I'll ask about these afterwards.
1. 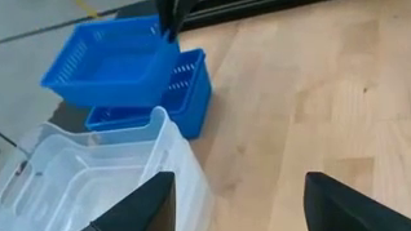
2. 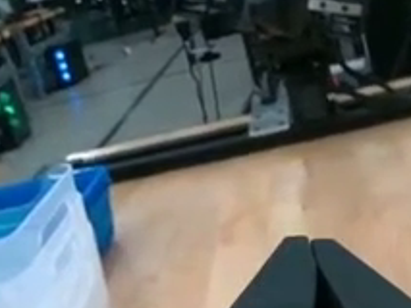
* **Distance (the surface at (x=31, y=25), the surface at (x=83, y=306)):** 4.88 m
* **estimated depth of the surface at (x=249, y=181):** 0.67 m
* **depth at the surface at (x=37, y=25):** 5.05 m
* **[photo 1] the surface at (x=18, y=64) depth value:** 3.17 m
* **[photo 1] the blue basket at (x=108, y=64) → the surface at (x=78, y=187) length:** 0.18 m
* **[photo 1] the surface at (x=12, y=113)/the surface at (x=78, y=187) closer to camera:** the surface at (x=78, y=187)
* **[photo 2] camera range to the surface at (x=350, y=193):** 0.57 m
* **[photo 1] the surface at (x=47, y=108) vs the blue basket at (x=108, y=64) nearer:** the blue basket at (x=108, y=64)
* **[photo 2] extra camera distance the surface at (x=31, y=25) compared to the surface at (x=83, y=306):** 4.58 m
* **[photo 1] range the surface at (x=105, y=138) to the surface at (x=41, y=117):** 2.17 m
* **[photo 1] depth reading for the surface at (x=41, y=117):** 2.47 m
